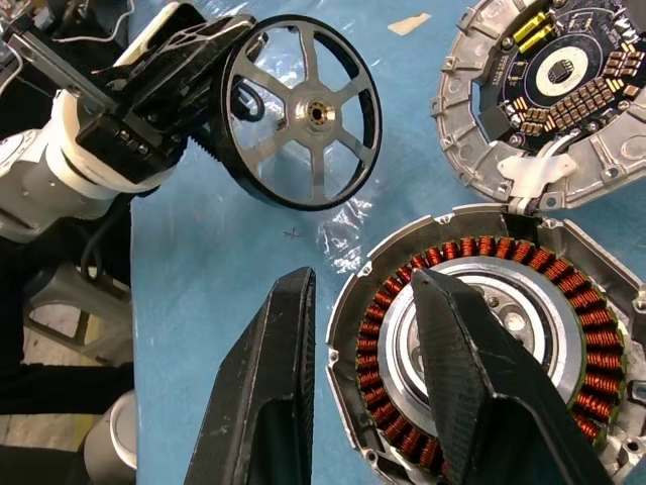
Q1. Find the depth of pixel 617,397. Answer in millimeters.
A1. 98 mm

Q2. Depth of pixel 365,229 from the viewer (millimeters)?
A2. 212 mm

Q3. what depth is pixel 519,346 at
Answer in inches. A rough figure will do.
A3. 3 in

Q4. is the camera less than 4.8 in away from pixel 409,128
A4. No

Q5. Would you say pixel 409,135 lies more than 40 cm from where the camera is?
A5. No

